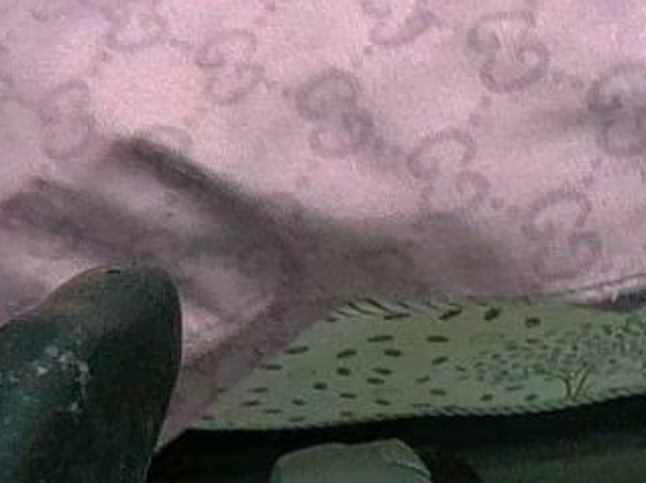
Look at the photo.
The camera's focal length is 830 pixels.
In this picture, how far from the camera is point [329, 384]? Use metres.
Point [329, 384] has a depth from the camera of 0.308 metres.

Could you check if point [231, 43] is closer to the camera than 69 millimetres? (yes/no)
No.

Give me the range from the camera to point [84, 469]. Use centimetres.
The z-distance from the camera to point [84, 469] is 7.1 centimetres.

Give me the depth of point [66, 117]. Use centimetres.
The z-distance from the camera to point [66, 117] is 16.3 centimetres.

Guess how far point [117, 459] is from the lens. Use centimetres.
The distance between the lens and point [117, 459] is 8.0 centimetres.

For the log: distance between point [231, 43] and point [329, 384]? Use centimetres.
The real-world distance between point [231, 43] and point [329, 384] is approximately 17.2 centimetres.

